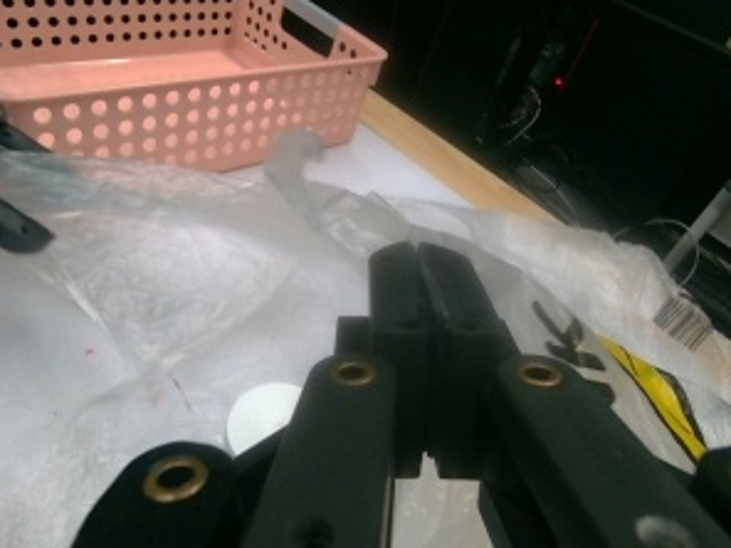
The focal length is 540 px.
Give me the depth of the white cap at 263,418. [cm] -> ~25.8cm.
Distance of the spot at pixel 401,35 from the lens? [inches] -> ~57.0in.
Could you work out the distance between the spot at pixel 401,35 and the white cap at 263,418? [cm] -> ~139.5cm.
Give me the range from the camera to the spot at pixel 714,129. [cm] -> ~143.1cm.
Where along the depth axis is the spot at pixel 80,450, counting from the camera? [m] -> ~0.235m.
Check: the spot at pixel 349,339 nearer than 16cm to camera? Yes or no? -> Yes.
